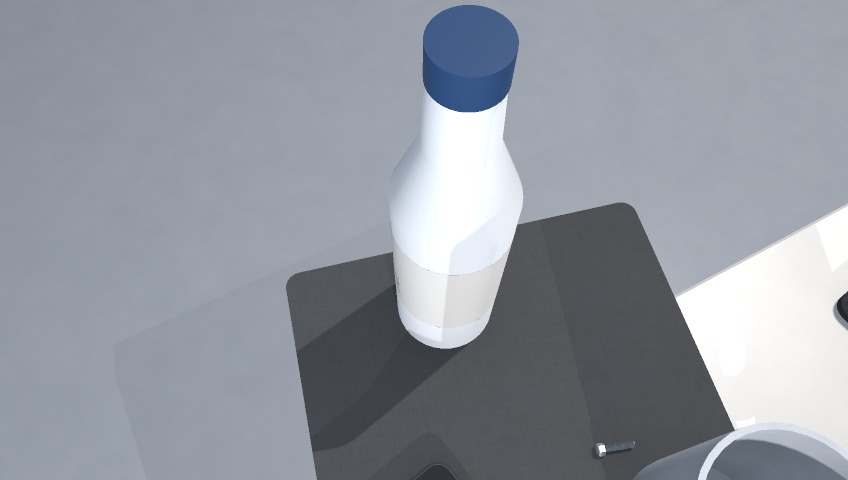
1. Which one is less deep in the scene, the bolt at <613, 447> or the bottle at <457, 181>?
The bottle.
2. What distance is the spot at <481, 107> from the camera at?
0.204 metres.
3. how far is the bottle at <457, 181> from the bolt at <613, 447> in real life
0.208 metres.
